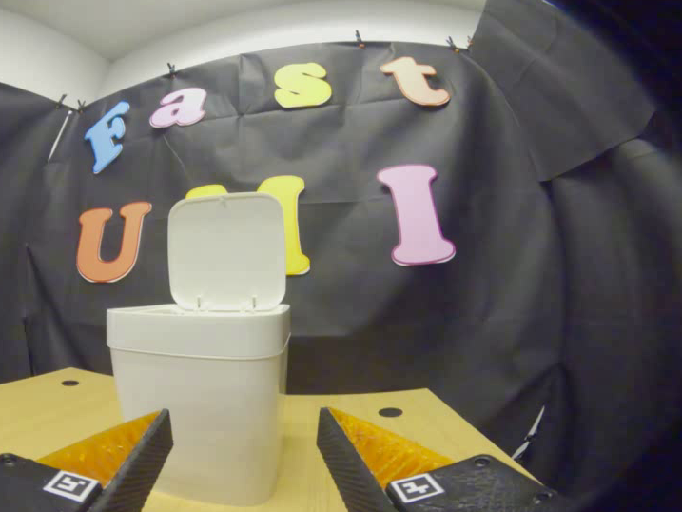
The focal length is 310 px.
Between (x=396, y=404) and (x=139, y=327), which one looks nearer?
(x=139, y=327)

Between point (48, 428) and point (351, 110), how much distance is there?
1211 mm

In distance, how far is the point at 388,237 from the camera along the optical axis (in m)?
0.762

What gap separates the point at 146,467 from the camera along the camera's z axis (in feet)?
0.235

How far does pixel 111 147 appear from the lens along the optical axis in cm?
85.5

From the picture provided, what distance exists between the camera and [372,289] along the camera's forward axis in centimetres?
74.1

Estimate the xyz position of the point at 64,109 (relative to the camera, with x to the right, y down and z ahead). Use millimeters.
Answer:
(-1288, -935, 884)

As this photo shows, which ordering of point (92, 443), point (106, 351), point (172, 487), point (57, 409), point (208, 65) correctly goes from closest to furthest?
point (92, 443)
point (172, 487)
point (57, 409)
point (106, 351)
point (208, 65)

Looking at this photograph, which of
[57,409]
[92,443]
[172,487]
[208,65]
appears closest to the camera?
[92,443]

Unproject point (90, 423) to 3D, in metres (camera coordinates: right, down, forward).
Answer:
(-0.474, 0.386, 0.362)

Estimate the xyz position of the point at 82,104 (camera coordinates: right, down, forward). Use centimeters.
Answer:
(-117.6, -94.1, 91.9)

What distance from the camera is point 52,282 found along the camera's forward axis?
714mm

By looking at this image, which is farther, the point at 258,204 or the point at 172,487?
the point at 258,204

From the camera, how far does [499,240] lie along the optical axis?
74.3cm

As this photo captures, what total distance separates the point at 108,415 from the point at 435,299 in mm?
822

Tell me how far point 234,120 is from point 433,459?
103.9 cm

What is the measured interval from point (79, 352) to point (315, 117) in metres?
1.185

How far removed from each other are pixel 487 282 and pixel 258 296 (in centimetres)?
59.1

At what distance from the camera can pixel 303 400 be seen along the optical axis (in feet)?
2.192

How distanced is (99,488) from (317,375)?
0.722 meters

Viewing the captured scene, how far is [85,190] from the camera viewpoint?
2.669 ft

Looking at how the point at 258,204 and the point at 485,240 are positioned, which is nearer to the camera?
the point at 258,204

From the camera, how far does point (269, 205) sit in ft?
1.488
